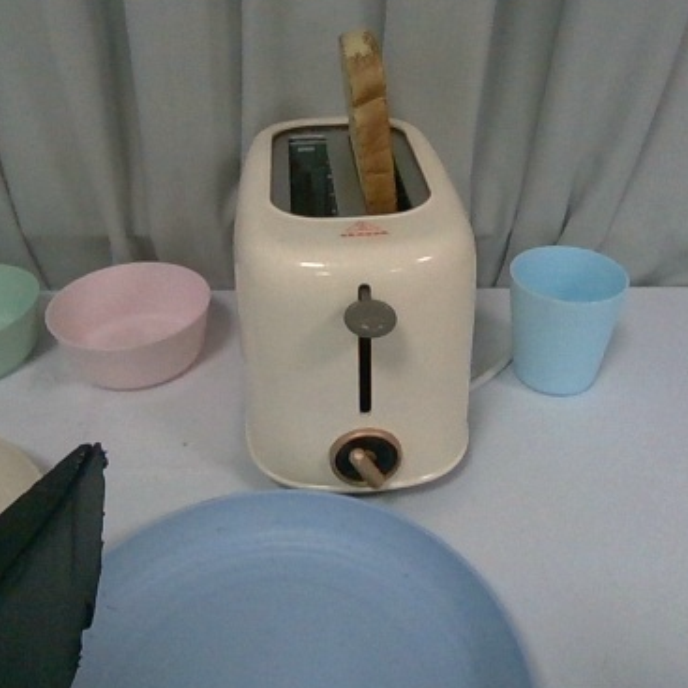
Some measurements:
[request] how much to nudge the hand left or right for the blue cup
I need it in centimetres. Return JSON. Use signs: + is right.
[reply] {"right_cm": 15.0}
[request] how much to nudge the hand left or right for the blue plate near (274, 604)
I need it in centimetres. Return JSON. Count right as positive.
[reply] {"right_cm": -3.1}
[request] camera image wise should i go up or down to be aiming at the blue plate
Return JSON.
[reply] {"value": "down"}
